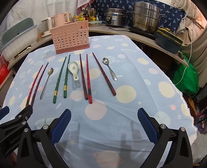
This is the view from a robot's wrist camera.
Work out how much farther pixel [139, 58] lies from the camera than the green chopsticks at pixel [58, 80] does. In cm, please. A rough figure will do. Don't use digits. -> Seven centimetres.
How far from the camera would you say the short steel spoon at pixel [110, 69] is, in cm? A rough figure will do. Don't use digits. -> Twenty-six centimetres.
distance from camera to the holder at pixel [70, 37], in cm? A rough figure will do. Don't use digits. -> Thirty-two centimetres.
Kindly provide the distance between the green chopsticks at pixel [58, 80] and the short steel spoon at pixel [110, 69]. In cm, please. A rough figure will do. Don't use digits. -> Seventeen centimetres.
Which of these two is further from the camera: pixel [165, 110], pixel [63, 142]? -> Pixel [165, 110].
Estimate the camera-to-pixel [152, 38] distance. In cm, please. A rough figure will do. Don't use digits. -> Fifty-nine centimetres.
